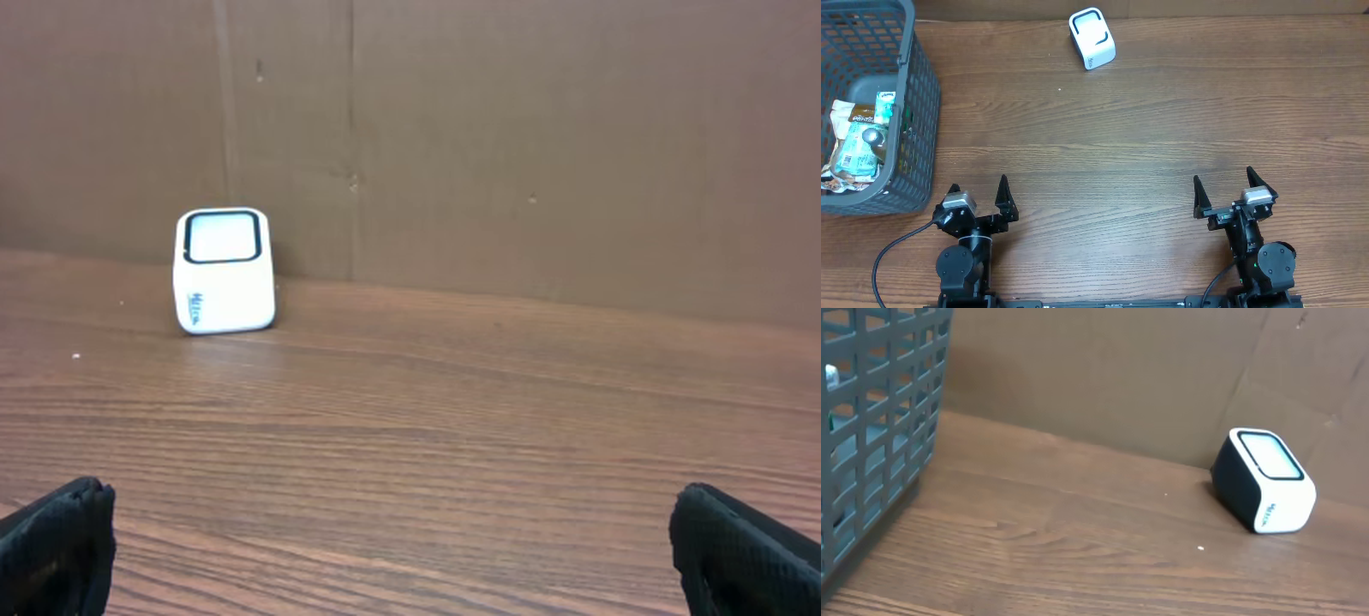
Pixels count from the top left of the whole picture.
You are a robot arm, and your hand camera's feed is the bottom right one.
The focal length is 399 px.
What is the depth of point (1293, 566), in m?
0.437
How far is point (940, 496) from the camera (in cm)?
41.4
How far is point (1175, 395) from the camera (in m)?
0.573
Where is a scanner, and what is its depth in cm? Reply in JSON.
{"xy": [1265, 482], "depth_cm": 45.9}
